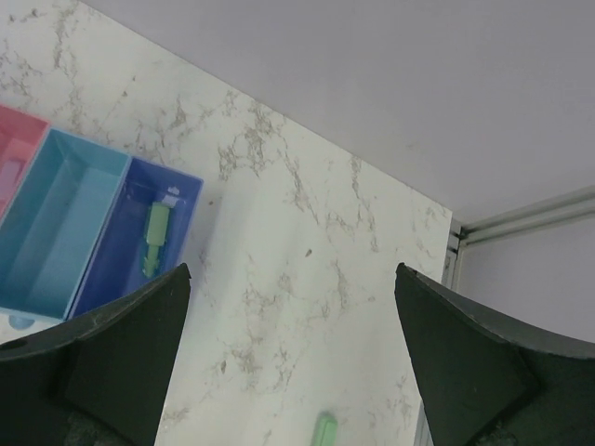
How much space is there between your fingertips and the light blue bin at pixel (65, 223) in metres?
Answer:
0.333 m.
